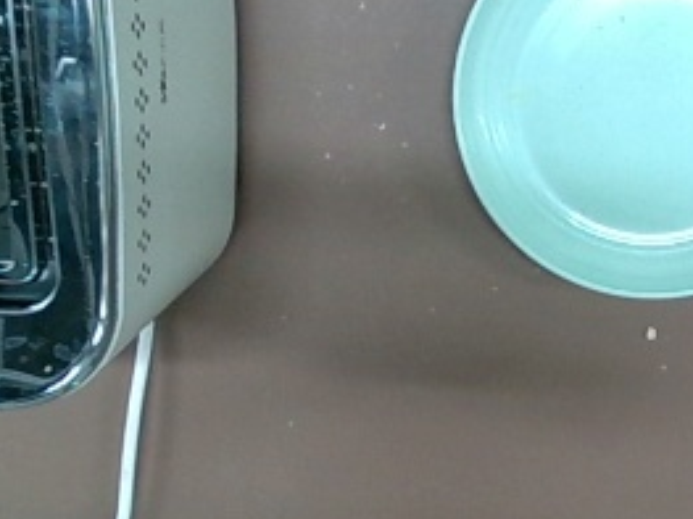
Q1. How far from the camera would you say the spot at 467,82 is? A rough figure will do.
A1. 49 centimetres.

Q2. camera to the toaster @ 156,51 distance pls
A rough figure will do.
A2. 40 centimetres.

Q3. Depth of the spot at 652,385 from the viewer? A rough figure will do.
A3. 54 centimetres.

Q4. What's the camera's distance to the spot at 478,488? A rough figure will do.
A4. 57 centimetres.

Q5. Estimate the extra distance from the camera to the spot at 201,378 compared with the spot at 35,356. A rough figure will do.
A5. 19 centimetres.

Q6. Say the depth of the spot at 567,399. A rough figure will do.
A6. 55 centimetres.

